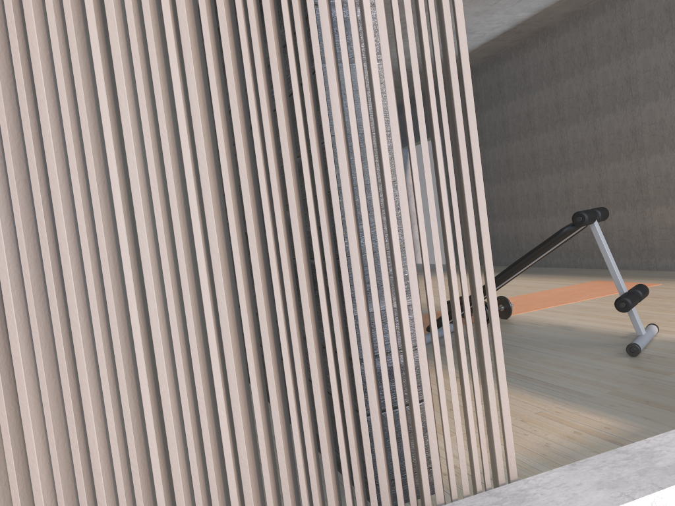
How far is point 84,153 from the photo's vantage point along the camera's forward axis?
37.9 inches

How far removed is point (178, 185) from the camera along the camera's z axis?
101 centimetres

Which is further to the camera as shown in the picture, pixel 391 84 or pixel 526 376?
pixel 526 376

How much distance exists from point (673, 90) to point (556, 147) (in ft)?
5.16

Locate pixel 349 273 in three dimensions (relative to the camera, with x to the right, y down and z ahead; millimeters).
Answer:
(34, 58, 1647)

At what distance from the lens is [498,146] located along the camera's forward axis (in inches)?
306

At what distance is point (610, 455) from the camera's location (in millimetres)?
1263

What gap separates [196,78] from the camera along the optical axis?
1004 mm

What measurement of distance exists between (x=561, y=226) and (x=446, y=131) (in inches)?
244

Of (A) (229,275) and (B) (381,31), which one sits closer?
(A) (229,275)

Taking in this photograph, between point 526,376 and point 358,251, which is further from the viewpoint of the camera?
point 526,376

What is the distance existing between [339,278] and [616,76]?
5334 millimetres

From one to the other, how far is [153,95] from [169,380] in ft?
1.60

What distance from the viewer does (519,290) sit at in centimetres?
557

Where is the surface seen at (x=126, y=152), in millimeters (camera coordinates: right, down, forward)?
(-347, -166, 964)

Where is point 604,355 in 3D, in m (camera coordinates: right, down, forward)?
(1.36, 0.52, 2.99)

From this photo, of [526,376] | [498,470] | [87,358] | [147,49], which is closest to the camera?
[87,358]

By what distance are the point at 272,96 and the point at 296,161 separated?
1098 millimetres

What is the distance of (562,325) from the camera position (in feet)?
12.6

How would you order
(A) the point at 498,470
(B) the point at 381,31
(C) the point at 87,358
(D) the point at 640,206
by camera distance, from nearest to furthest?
(C) the point at 87,358 < (B) the point at 381,31 < (A) the point at 498,470 < (D) the point at 640,206

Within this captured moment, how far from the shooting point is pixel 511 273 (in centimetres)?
332

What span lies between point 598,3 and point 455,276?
234 inches

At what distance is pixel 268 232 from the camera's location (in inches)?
41.0
